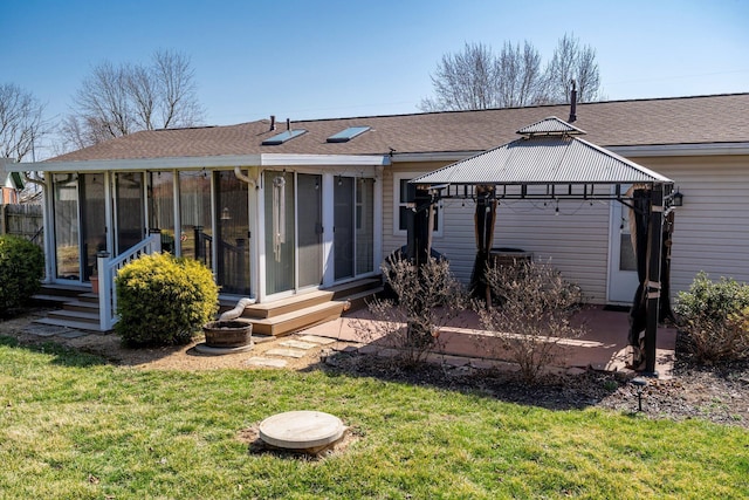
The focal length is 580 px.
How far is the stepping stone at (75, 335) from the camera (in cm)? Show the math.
Opposite edges: (60, 337), (86, 332)
Real size: about 35.1 cm
Apparent size = sqrt((86 - 60)^2 + (337 - 332)^2) = 26 px
Depth = focal length * real size / apparent size = 580 * 35.1 / 26 = 783.0 cm
